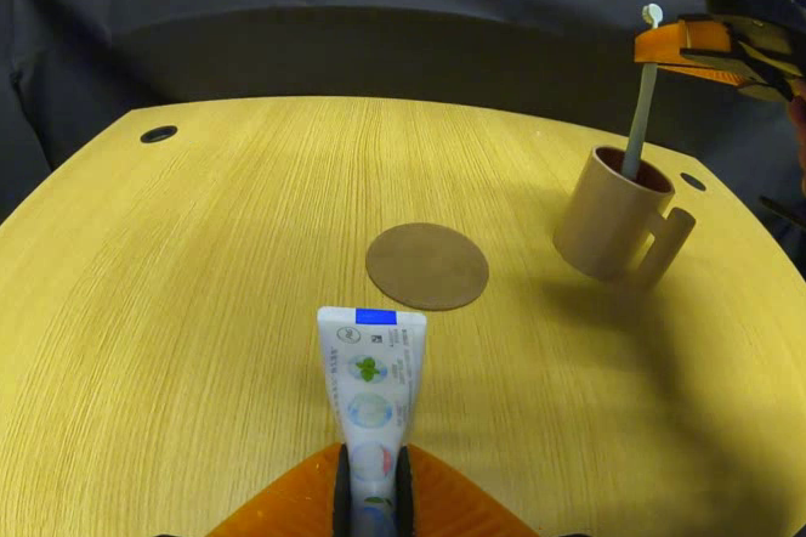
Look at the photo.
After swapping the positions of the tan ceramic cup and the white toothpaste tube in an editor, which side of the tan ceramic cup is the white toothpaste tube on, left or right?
Right
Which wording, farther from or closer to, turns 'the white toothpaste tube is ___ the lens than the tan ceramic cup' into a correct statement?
Closer to
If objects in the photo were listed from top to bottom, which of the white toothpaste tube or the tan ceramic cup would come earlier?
The tan ceramic cup
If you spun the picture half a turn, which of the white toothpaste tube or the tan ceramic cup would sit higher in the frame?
The white toothpaste tube
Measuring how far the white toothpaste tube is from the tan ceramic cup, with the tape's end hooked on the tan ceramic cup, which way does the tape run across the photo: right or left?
Left
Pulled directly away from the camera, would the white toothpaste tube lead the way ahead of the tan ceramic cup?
No
